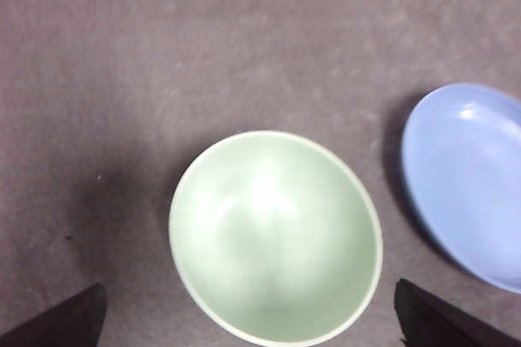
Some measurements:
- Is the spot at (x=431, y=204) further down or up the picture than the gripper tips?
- Up.
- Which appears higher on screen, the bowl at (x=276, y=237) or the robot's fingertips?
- The bowl at (x=276, y=237).
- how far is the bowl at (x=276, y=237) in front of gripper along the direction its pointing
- 6.3 in.
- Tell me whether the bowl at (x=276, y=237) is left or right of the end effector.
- Right.
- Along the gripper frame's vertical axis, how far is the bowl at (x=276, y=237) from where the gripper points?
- 2.3 in down.
